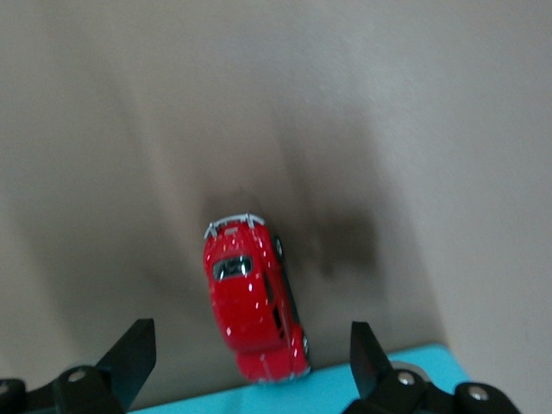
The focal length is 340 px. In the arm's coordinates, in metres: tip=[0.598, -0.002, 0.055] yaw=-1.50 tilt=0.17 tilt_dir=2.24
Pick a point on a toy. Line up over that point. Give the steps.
Toy: at (253, 302)
Going straight down, the gripper lands at: (264, 305)
Error right in the picture ≈ -0.007 m
Error up in the picture ≈ 0.002 m
Picture right, in the arm's axes = (cos(yaw), sin(yaw)) = (cos(-1.50), sin(-1.50)) = (0.071, -0.997)
Picture up, in the arm's axes = (-sin(yaw), cos(yaw)) = (0.997, 0.071)
Move = error right × picture right + error up × picture up = -0.007 × (0.071, -0.997) + 0.002 × (0.997, 0.071) = (0.001, 0.007) m
New position = tip + move = (0.598, -0.002) + (0.001, 0.007) = (0.599, 0.005) m
Length of the move = √(0.001² + 0.007²) = 0.007 m
Lined up before moving (within 0.02 m)? 0.007 < 0.02, so yes
